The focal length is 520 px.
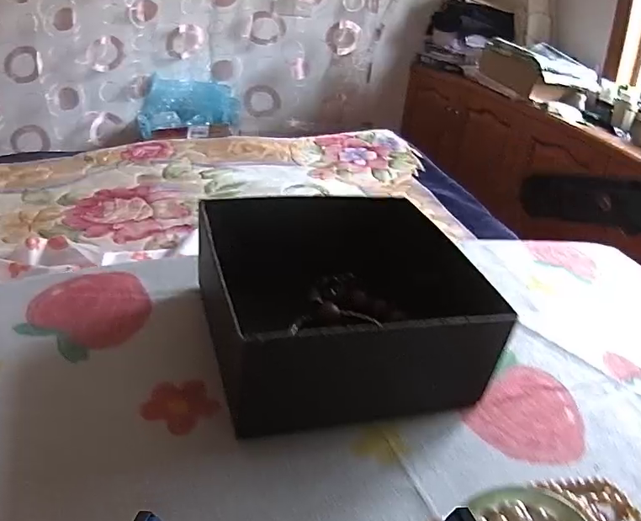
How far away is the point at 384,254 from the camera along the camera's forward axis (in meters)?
0.33

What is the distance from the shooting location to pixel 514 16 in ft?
6.58

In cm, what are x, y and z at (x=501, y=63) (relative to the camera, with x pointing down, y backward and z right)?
(-77.2, -177.6, 66.6)

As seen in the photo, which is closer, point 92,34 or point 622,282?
point 622,282

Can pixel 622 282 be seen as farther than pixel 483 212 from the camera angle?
No

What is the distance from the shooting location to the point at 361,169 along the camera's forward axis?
1387 mm

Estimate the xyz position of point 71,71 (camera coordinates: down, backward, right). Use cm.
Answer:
(-78.4, -175.9, -93.2)

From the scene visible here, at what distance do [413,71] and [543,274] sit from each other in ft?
6.88

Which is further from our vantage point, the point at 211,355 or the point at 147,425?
the point at 211,355

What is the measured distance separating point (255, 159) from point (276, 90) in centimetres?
88.6

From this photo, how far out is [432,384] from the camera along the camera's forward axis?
227 mm

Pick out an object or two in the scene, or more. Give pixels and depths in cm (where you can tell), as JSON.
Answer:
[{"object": "cluttered wooden cabinet", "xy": [559, 135], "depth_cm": 155.7}, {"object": "dark bead bracelet", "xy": [349, 308]}]

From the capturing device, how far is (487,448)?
8.87 inches

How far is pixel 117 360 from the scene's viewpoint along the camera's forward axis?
24.7cm

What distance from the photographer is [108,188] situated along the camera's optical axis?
1149 millimetres

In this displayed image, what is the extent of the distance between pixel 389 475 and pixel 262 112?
2077 mm

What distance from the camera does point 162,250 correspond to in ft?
2.93

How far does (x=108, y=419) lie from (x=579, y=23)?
2288mm
